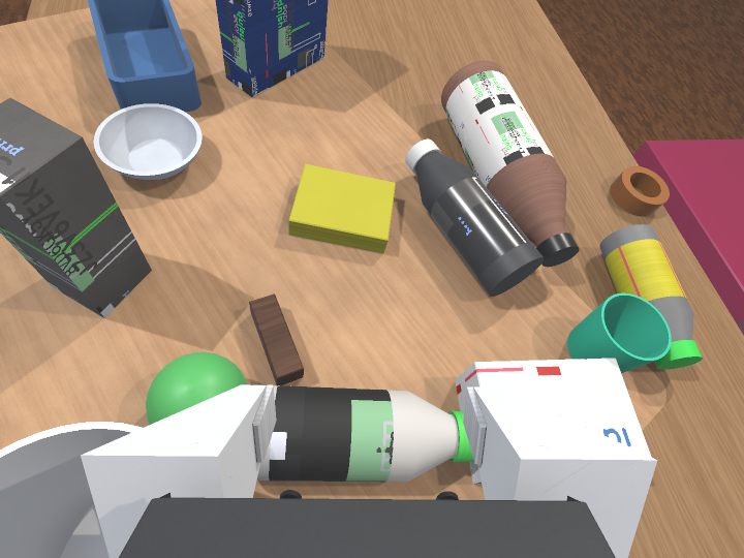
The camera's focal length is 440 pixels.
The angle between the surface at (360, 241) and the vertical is 0 deg.
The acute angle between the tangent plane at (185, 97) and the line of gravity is 0 deg.
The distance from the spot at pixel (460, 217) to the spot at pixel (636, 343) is 7 inches.
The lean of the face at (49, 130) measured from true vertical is 90 deg.
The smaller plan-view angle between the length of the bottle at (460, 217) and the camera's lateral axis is 60 deg.
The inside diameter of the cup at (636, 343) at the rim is 2 inches.
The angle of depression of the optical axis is 59 deg.
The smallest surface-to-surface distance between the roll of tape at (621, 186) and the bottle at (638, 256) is 2 inches.
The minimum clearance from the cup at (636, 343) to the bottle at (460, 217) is 2 inches.
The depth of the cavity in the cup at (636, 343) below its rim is 2 inches.
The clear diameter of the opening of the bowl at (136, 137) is 3 inches.
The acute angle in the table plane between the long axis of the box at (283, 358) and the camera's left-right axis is 65 deg.
